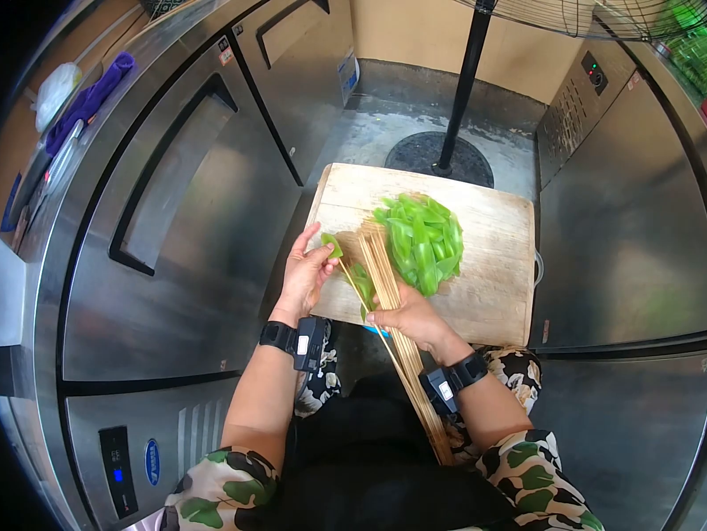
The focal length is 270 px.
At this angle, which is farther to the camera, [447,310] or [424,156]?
[424,156]

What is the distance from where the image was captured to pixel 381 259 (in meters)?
0.405

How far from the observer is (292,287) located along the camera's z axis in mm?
379

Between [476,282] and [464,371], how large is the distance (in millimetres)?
230

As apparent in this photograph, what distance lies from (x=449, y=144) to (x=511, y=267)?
506 millimetres

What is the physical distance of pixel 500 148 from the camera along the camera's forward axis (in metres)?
1.035

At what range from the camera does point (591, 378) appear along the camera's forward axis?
0.351m

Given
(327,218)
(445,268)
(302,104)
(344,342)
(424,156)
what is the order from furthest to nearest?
1. (424,156)
2. (344,342)
3. (302,104)
4. (327,218)
5. (445,268)

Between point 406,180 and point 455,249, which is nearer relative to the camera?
point 455,249

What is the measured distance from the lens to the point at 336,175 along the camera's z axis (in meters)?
0.590

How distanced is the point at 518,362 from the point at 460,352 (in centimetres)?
11.8

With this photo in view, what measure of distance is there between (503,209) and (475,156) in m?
0.579

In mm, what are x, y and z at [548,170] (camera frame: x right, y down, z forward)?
(711, -366, 777)

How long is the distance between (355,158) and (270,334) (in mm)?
886

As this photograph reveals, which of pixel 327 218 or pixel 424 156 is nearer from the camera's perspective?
pixel 327 218

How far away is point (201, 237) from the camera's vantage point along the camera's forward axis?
438 mm

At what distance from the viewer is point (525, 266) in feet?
1.603

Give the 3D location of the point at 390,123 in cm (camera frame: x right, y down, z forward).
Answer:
(14.8, -63.7, 109.8)

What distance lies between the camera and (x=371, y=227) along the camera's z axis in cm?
54.6

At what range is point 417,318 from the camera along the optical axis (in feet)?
1.130

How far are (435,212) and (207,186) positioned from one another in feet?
1.393

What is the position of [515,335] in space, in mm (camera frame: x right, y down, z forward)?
(315, 139, 453)

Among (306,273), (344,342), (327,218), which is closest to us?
(306,273)
